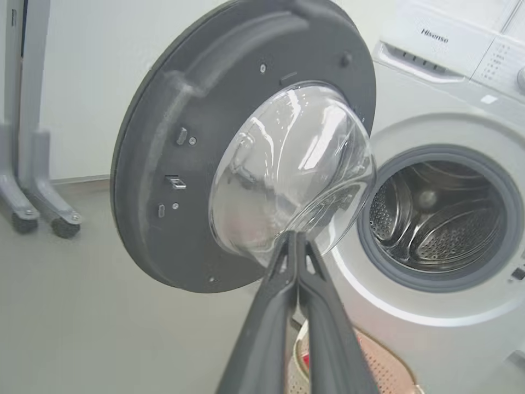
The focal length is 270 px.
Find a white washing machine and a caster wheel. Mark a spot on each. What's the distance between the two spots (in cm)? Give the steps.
White washing machine: at (455, 275), depth ≈ 59.7 cm
Caster wheel: at (66, 230), depth ≈ 58.7 cm
Difference in the image plane ≈ 88.8 cm
Depth difference = 59.7 - 58.7 = 1.0 cm
Total distance = √(difference in the image plane² + depth difference²) = √(88.8² + 1.0²) = 88.8 cm
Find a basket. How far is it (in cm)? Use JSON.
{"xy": [394, 379], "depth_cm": 60.6}
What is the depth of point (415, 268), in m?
0.633
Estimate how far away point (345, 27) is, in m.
0.319
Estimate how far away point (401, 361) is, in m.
0.654
